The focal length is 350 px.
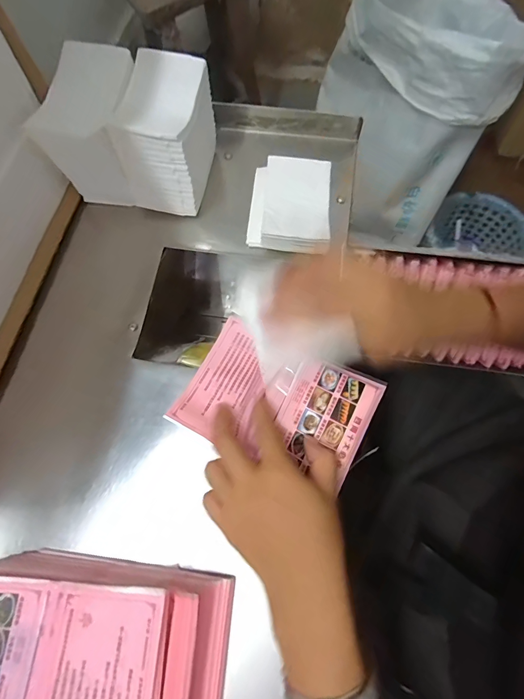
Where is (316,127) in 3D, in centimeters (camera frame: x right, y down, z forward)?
(6.2, -25.4, 40.1)

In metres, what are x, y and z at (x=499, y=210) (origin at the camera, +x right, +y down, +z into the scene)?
(0.643, -0.374, 0.946)

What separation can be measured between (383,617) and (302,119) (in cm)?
53.1

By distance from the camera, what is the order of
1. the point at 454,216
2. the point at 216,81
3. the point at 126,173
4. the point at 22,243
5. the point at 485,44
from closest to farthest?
1. the point at 126,173
2. the point at 22,243
3. the point at 485,44
4. the point at 454,216
5. the point at 216,81

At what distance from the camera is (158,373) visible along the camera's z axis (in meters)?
0.335

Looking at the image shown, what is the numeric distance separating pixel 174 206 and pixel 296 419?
251 mm

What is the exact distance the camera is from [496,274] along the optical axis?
38.8 centimetres

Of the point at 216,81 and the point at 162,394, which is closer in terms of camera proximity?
the point at 162,394

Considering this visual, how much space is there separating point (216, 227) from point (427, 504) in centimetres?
37.5

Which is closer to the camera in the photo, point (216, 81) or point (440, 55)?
point (440, 55)

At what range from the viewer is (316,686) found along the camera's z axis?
0.674 feet

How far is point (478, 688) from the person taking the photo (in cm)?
28.1

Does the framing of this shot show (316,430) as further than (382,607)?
No

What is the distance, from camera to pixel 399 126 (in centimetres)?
68.6

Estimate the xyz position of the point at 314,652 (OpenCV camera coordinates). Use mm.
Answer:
(32, 185, 214)

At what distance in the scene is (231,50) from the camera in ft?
3.872

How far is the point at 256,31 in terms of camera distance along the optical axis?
4.101 ft

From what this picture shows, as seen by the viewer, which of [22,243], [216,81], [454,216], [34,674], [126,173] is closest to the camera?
[34,674]

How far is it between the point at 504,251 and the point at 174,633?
1.140 metres

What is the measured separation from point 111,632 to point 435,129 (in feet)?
2.817

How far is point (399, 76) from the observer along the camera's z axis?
64.4cm

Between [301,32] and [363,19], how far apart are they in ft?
2.887

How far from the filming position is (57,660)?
0.756ft
